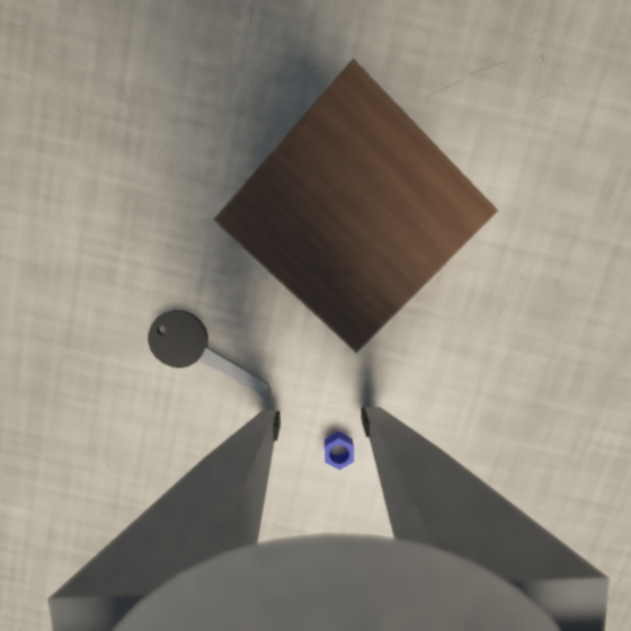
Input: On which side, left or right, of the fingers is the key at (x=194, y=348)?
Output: left
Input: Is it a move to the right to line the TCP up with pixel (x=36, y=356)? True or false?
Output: false
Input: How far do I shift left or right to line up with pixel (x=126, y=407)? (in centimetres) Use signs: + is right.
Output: -8.6
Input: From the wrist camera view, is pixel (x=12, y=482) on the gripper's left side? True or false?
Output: true
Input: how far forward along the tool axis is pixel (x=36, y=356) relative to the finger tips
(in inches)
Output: 0.2
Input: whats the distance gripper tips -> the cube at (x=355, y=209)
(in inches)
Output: 3.7
